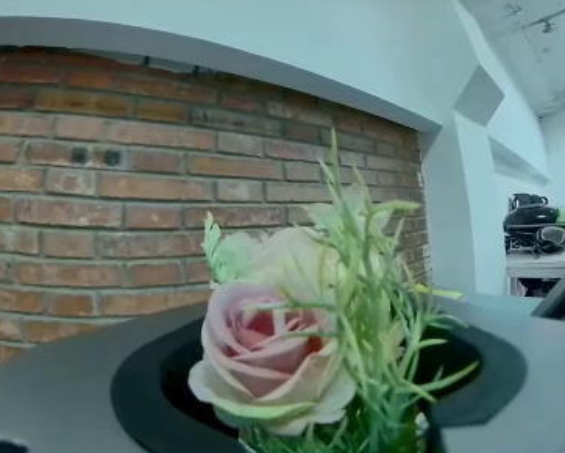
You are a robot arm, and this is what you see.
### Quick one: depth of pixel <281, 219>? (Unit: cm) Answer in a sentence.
The depth is 60.7 centimetres.

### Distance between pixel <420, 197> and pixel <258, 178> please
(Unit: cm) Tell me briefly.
Close to 70.0 centimetres.

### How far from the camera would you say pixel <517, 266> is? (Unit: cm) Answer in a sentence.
It's about 83.4 centimetres away.

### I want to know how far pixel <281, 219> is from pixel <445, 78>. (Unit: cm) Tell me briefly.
Around 88.8 centimetres.

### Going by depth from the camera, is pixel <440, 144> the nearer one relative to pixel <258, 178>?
no

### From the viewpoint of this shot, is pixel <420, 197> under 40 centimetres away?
no

